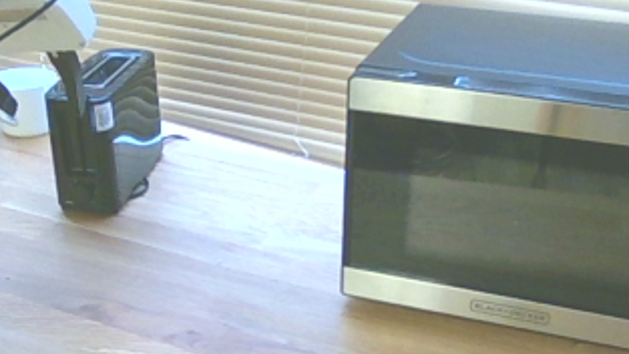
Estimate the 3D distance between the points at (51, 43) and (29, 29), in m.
0.024
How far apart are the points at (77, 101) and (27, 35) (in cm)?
9.7
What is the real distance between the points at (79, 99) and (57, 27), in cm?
10.5
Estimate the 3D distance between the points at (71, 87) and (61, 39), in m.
0.074
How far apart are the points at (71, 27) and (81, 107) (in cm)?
12.4
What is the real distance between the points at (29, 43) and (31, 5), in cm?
4.8
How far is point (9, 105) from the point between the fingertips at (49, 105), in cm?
4.4
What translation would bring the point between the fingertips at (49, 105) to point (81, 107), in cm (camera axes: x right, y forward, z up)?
4.2, -2.3, -0.6
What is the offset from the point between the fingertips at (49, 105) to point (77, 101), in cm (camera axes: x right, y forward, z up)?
4.0, -3.0, -0.1
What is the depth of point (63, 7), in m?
0.743
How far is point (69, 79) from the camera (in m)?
0.836
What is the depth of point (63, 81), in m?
0.840
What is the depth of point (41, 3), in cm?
74.7
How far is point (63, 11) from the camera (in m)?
0.745
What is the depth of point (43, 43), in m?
0.790
